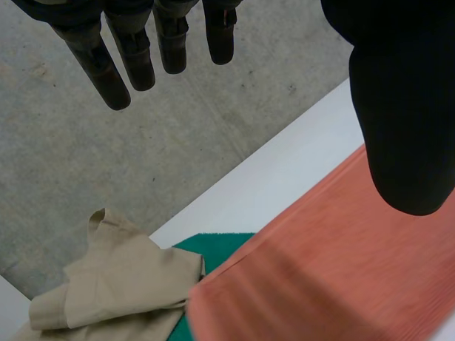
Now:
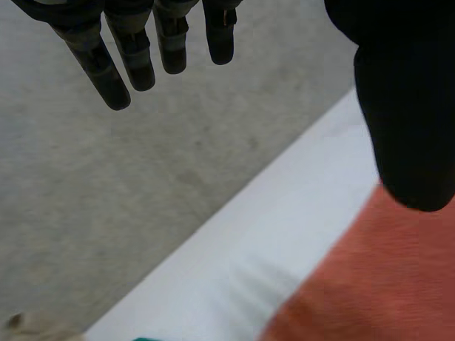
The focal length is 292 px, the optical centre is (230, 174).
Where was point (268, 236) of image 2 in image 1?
[308, 162]
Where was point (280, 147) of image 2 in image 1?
[317, 95]
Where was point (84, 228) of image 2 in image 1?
[141, 155]
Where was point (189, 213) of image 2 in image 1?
[231, 150]
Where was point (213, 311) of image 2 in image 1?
[261, 214]
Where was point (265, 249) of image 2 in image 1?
[305, 172]
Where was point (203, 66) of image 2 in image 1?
[251, 11]
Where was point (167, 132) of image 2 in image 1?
[215, 73]
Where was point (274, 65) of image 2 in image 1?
[318, 13]
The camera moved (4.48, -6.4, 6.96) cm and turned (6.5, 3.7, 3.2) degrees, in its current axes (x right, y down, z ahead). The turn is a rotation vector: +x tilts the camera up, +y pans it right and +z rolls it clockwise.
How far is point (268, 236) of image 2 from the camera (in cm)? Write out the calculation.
In image 1: (308, 162)
Lens distortion: small
With the camera's turn undone = (308, 162) rotated by (-6.5, -3.7, -3.2) degrees = (288, 191)
Disparity in y = 191 - 236 = -45 px
Pixels from centre = 191 - 174 = 17 px
Depth = (focal length * move down - pixels from centre * move ahead) / disparity = (292 * (-6.4) - 17 * 6.96) / (-45) = (-1868.8 - 118.32) / (-45) = -1987.12 / (-45) = 44.2 cm
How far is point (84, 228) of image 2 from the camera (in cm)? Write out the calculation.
In image 1: (141, 155)
Lens distortion: small
With the camera's turn undone = (141, 155) rotated by (-6.5, -3.7, -3.2) degrees = (120, 194)
Disparity in x = 120 - 84 = 36 px
Pixels from centre = 120 - 230 = -110 px
Depth = (focal length * move right - pixels from centre * move ahead) / disparity = (292 * 4.48 - (-110) * 6.96) / 36 = (1308.16 - (-765.6)) / 36 = 2073.76 / 36 = 57.6 cm
